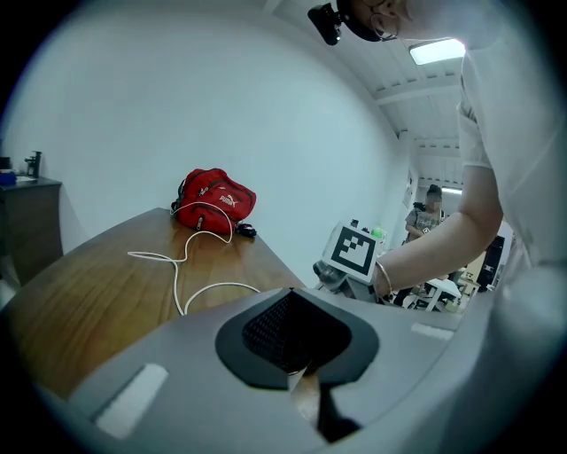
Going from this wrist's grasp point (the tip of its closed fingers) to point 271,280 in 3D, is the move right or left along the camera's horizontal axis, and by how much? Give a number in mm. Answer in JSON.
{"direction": "left", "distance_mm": 47}

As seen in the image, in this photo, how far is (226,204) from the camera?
22.57 inches

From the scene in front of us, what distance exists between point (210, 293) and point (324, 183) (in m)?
1.15

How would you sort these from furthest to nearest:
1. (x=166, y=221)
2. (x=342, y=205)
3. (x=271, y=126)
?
(x=342, y=205), (x=271, y=126), (x=166, y=221)

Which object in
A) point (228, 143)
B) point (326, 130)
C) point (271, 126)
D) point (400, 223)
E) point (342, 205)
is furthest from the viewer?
point (400, 223)

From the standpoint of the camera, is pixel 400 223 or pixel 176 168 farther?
pixel 400 223

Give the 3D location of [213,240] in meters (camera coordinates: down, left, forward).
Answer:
(0.057, 0.274, 0.471)

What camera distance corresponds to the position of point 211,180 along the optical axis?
572 millimetres

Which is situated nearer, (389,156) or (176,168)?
(176,168)

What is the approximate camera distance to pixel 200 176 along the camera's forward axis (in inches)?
21.27

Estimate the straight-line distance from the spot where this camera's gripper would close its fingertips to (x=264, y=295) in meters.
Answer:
0.03

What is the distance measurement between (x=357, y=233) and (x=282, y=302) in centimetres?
13.5

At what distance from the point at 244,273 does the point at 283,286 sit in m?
0.11

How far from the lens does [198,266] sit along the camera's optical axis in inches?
11.42

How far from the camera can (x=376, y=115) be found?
1.34 meters

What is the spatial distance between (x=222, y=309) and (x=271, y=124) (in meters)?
1.04

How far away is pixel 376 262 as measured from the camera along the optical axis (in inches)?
6.73

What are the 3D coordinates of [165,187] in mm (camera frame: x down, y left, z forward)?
(-220, 696, 601)

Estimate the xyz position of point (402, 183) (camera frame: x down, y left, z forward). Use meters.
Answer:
(-0.682, -1.898, 1.730)

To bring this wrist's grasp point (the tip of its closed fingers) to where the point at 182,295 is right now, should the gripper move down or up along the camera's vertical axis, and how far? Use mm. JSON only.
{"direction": "down", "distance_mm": 72}

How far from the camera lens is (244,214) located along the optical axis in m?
0.67

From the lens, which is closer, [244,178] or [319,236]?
[244,178]

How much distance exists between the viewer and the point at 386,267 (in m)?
0.16

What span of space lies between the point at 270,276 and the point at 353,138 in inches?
60.75

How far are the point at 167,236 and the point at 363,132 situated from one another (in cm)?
194.2

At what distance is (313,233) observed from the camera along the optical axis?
1.22m

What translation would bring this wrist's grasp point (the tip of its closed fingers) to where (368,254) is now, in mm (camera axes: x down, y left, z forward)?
(-16, -98, 46)
